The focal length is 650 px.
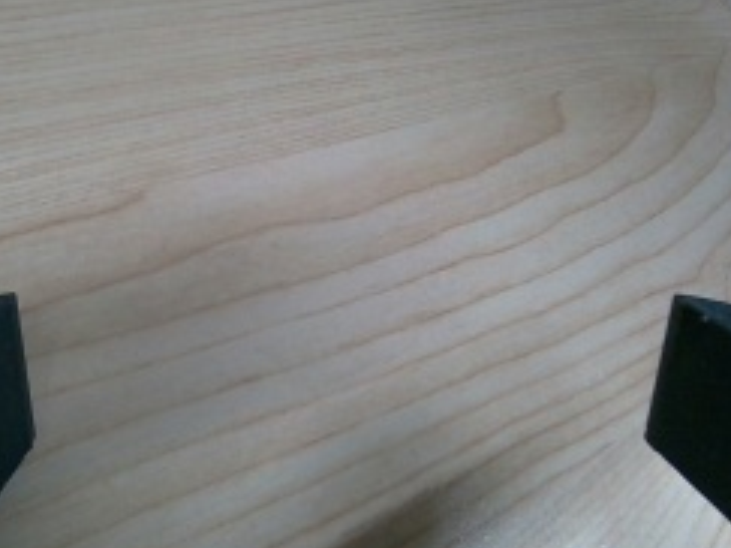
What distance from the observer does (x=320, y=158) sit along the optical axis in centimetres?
16.4

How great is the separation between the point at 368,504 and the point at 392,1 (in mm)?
166

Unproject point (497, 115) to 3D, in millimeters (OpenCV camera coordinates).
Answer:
(39, -48, 207)

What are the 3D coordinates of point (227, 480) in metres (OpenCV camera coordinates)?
(-0.024, 0.036, 0.110)

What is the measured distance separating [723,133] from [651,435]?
194 mm

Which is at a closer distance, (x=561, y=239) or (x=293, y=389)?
(x=293, y=389)

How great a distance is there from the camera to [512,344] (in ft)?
0.516

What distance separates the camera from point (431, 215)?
0.170 meters

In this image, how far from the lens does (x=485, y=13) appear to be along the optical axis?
0.239 m

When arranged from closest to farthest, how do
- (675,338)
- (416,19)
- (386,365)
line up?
(675,338)
(386,365)
(416,19)

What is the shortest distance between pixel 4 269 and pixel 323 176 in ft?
0.255

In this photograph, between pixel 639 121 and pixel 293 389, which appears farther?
pixel 639 121

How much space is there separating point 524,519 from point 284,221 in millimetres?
79

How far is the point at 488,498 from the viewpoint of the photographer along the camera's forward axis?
5.19 inches

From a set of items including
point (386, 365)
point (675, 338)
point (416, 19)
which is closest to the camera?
point (675, 338)

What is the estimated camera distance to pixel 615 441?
15.5cm

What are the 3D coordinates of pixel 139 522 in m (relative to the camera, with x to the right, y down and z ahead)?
(-0.036, 0.040, 0.100)

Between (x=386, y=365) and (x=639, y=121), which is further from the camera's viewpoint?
(x=639, y=121)

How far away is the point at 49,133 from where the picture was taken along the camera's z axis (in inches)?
5.21

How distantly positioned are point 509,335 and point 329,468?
0.060 m

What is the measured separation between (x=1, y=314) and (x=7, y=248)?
0.046m

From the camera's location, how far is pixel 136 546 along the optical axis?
98 mm

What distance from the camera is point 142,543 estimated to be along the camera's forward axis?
0.098 meters
